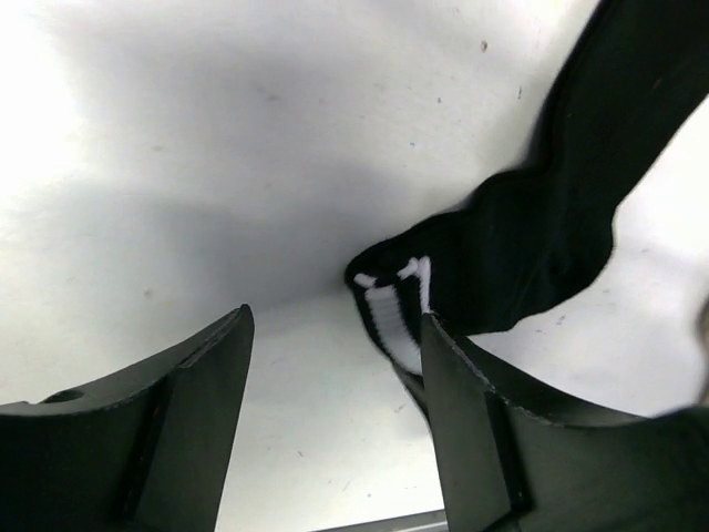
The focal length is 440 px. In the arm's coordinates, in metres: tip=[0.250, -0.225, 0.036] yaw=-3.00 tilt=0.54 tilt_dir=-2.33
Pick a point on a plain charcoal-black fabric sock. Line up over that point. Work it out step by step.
Plain charcoal-black fabric sock: pixel (485, 265)
Spot straight below the gripper: (307, 278)
Gap right in the picture ≈ 0.081 m
Gap up in the picture ≈ -0.007 m (measured parallel to the ground, though from here the point appears above the landing spot)
Picture right, in the arm's axes = (cos(yaw), sin(yaw)) = (cos(-3.00), sin(-3.00)) = (-0.990, -0.141)
Picture up, in the arm's axes = (-sin(yaw), cos(yaw)) = (0.141, -0.990)
Move = gap right × picture right + gap up × picture up = 0.081 × (-0.990, -0.141) + (-0.007) × (0.141, -0.990) = (-0.081, -0.004) m
New position = tip + move = (0.250, -0.225) + (-0.081, -0.004) = (0.169, -0.229) m
Distance to move = √((-0.081)² + (-0.004)²) = 0.081 m
Lined up to begin with (within 0.02 m)? 0.081 ≥ 0.02, so no
